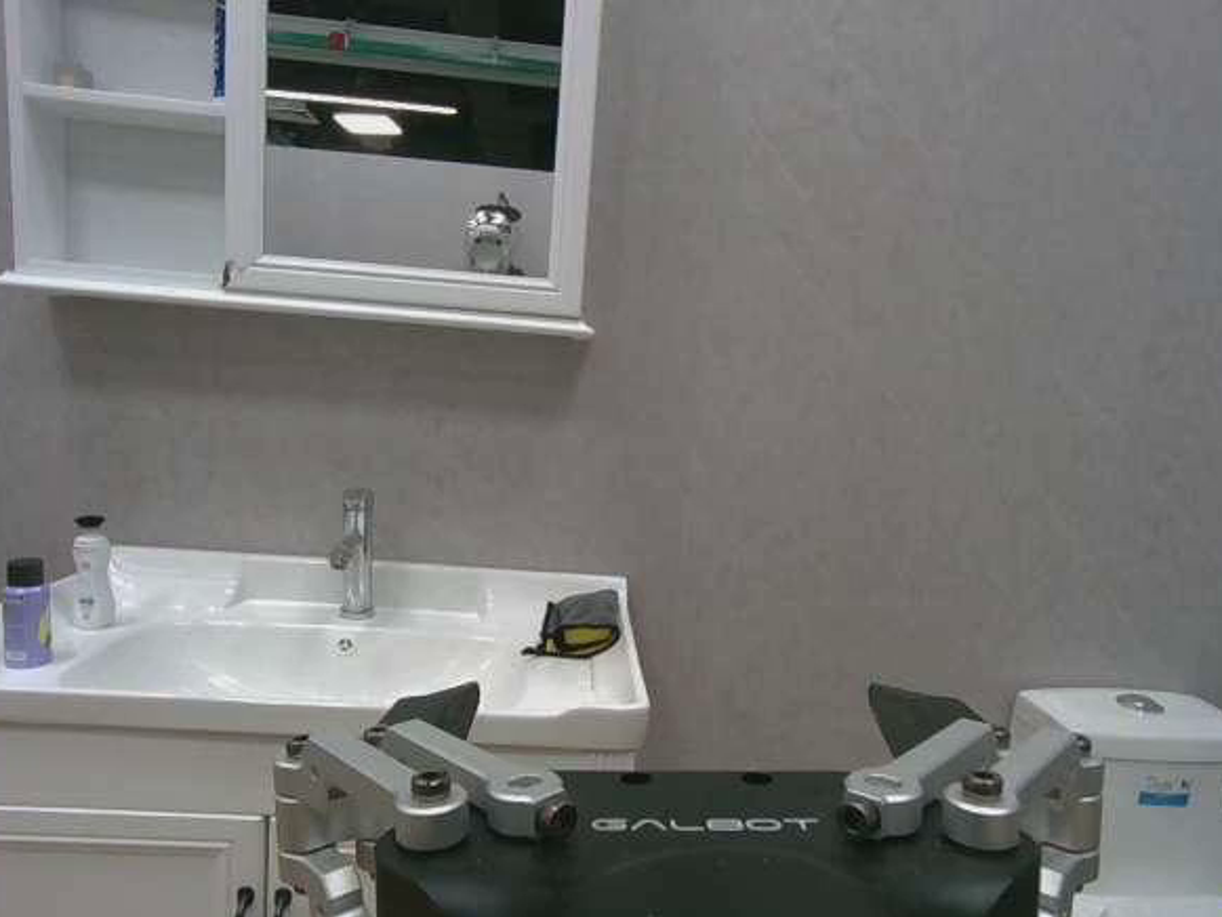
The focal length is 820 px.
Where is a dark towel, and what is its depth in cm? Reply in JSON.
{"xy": [585, 625], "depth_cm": 111.3}
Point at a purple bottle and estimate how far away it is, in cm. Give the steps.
Position in the image: (26, 613)
Opposite edges: (24, 558), (28, 667)
Size in pixels = sqrt((28 - 24)^2 + (667 - 558)^2) = 109 px
Physical size ≈ 12.7 cm
Depth = focal length * physical size / size in pixels = 820 * 12.7 / 109 = 95.5 cm
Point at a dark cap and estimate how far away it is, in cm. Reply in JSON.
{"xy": [91, 522], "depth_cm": 104.1}
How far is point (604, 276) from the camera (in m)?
1.222
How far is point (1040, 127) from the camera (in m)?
1.226
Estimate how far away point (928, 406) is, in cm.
128.6
